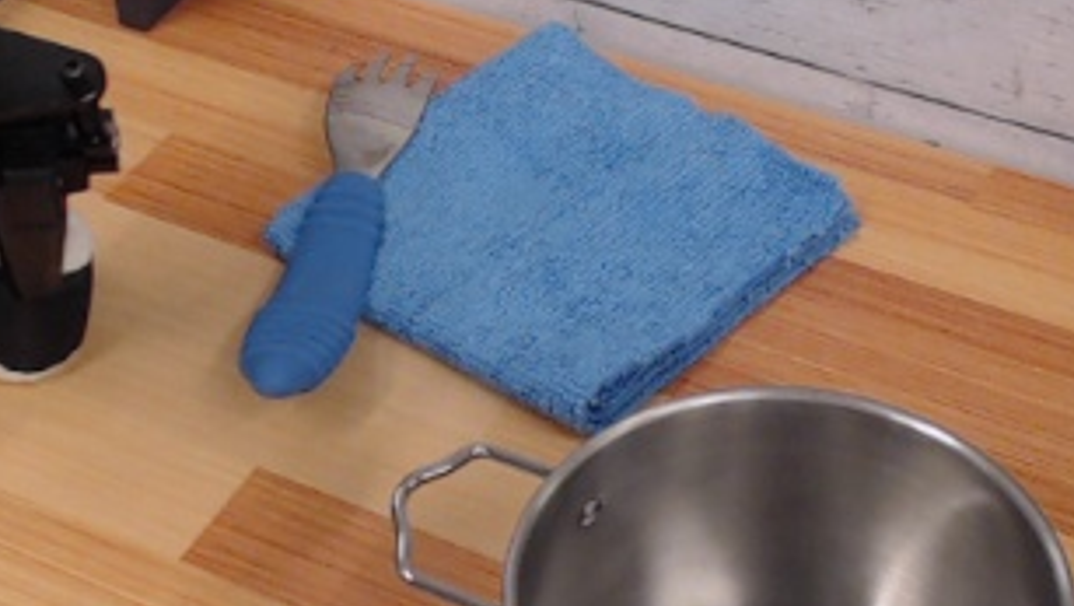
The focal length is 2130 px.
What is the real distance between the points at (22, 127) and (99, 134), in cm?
1.7
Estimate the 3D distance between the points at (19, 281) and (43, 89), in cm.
5.7
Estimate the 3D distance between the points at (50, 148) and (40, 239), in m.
0.021
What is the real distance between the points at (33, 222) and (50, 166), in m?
0.013
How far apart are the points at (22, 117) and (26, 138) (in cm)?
1.0
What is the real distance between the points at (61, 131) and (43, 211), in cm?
1.8
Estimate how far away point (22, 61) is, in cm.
43.7
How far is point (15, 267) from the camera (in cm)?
46.8
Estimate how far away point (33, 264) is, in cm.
46.7
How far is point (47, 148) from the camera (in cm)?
44.4
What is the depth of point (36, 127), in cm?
44.2
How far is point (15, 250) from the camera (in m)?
0.461
